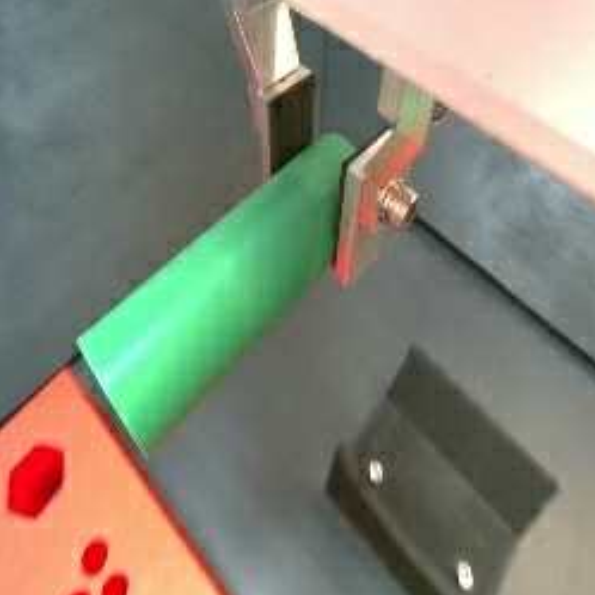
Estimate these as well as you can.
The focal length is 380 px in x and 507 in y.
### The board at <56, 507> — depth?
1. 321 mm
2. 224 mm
2

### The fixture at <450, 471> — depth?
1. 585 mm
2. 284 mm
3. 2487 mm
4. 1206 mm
2

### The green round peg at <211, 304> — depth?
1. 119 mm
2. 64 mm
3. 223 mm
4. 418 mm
1

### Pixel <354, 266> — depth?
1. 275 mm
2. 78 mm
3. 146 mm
3

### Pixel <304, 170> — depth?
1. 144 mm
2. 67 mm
1

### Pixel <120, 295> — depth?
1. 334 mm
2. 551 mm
1

